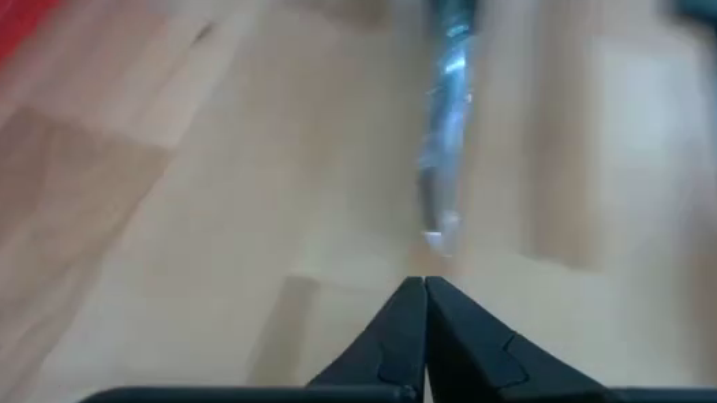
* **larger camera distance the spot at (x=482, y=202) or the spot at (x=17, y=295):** The spot at (x=482, y=202).
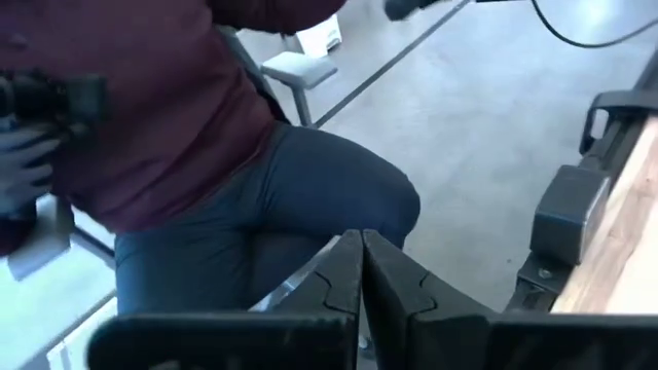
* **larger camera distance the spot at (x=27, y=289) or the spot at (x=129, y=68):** The spot at (x=27, y=289).
